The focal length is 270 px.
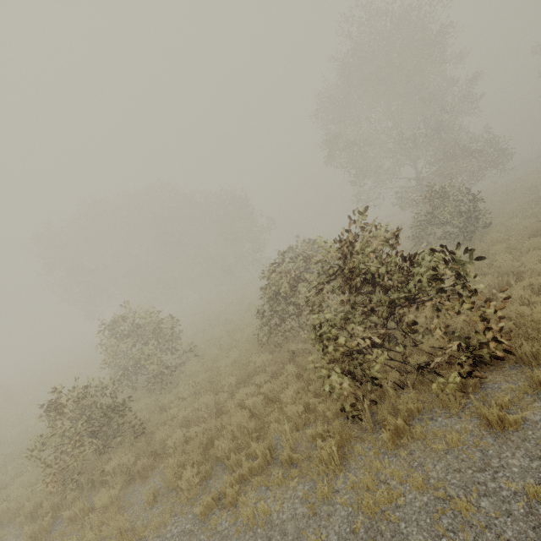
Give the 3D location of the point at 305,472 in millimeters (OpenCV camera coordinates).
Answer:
(597, 3447, 4605)

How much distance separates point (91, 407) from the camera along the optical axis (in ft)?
25.2

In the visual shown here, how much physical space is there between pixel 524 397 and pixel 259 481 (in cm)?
462

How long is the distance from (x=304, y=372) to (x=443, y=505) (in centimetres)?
462

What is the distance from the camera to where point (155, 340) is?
11.5m

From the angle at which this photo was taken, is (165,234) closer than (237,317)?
No

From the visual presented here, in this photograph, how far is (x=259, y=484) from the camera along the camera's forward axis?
4.76m

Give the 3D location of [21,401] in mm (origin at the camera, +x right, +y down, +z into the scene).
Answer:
(-16983, 8967, 18453)

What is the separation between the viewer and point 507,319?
247 inches

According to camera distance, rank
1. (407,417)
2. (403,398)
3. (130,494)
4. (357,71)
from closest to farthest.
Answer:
(407,417)
(403,398)
(130,494)
(357,71)

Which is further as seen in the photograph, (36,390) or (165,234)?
(165,234)

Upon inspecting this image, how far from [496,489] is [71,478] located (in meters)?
9.12

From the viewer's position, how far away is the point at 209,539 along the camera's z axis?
4.16 metres

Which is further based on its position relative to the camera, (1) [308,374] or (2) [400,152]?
(2) [400,152]

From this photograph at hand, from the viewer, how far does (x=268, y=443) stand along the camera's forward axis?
5281 millimetres

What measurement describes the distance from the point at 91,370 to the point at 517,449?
2405cm

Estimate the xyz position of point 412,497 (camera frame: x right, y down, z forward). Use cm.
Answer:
(190, 302, 360)

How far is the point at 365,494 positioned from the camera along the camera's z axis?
364cm

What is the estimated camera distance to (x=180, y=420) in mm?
7559

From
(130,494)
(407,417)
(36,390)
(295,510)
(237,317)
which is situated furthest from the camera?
(36,390)

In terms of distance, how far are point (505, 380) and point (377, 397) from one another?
2.22 metres
